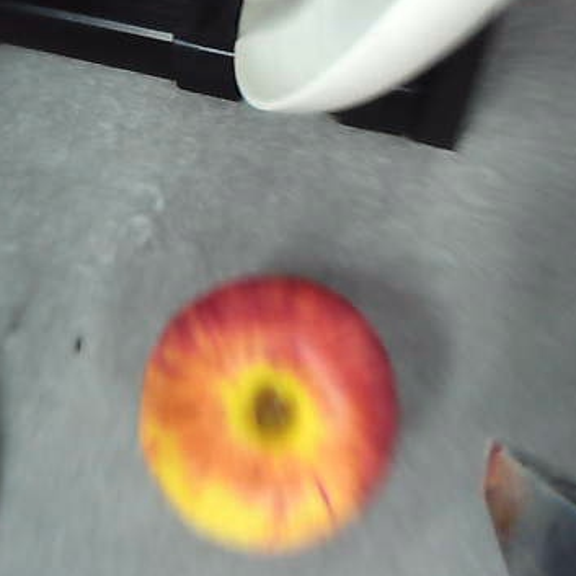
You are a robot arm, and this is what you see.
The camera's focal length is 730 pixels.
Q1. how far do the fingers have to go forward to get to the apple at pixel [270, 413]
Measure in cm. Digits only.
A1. 4.4

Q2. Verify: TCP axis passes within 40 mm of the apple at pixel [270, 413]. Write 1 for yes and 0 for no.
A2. 1

